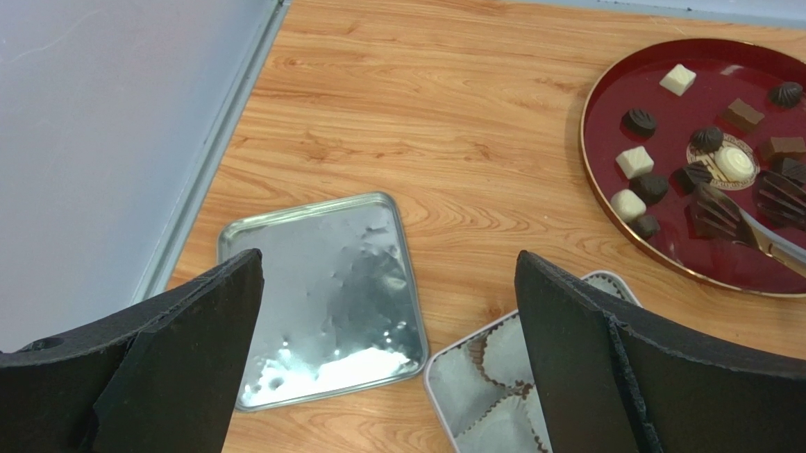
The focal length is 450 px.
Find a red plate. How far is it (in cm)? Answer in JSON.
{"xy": [741, 69], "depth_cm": 51.5}
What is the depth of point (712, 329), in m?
0.399
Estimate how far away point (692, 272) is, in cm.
39.6
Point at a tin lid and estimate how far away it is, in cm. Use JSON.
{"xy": [339, 343], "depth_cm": 41.4}
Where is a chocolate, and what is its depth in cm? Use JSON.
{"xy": [648, 184], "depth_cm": 44.4}
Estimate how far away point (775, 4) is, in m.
0.545
